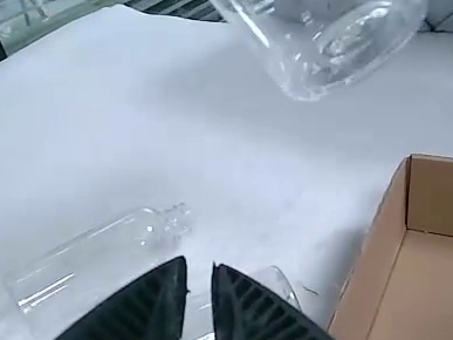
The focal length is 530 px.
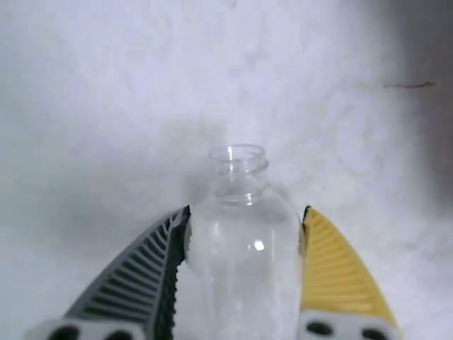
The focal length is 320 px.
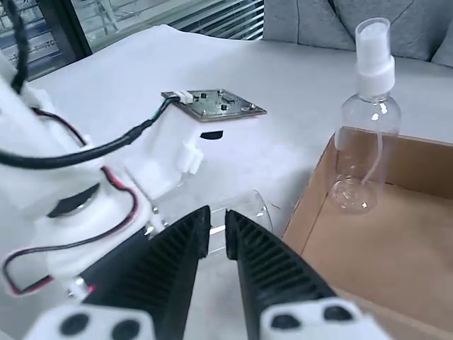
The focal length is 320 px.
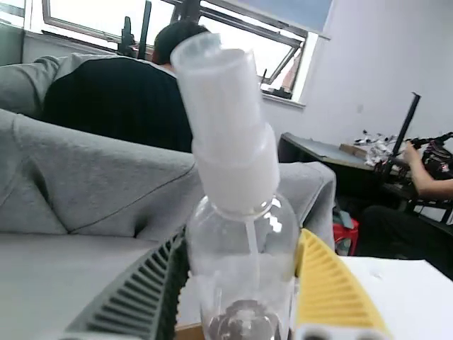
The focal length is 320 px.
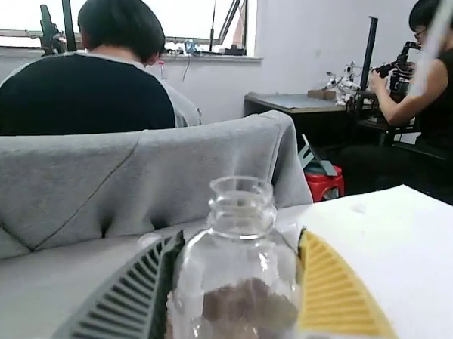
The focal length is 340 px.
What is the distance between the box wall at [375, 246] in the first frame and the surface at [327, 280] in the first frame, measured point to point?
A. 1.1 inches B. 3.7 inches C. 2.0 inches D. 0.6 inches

C. 2.0 inches

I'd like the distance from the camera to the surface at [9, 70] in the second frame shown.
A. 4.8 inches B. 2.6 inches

A. 4.8 inches

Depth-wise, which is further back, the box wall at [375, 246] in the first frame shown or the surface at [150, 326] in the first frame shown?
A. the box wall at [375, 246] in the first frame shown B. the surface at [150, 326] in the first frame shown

A. the box wall at [375, 246] in the first frame shown

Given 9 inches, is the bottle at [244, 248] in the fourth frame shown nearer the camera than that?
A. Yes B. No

A. Yes

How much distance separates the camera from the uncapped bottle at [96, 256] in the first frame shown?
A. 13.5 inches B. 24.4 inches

A. 13.5 inches

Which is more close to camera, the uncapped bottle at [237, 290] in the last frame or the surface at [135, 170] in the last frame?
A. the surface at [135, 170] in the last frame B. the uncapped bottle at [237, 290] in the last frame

B. the uncapped bottle at [237, 290] in the last frame

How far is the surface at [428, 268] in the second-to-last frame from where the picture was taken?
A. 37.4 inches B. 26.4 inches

B. 26.4 inches

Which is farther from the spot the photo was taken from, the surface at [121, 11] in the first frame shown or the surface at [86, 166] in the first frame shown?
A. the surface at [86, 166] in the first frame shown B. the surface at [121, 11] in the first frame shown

B. the surface at [121, 11] in the first frame shown

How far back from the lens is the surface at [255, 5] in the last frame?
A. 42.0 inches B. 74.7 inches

B. 74.7 inches

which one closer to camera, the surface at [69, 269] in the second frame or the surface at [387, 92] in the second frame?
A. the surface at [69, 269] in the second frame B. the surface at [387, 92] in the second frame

B. the surface at [387, 92] in the second frame

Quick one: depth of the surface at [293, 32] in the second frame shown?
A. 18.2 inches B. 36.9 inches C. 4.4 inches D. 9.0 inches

C. 4.4 inches

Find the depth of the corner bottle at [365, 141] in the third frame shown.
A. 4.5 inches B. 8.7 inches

B. 8.7 inches

